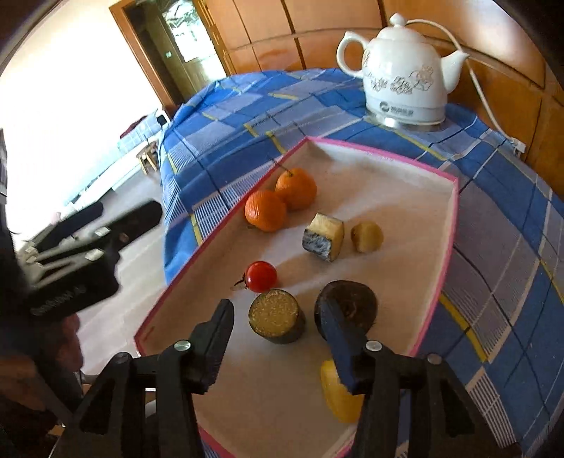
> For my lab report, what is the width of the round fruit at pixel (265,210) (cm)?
About 3.9 centimeters.
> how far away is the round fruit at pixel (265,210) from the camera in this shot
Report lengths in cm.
About 18.8 centimeters.
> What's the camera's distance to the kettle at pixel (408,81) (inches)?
About 7.6 inches.
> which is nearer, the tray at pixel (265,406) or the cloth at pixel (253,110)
The tray.
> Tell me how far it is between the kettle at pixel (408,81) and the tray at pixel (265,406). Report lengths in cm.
About 39.9 centimeters.
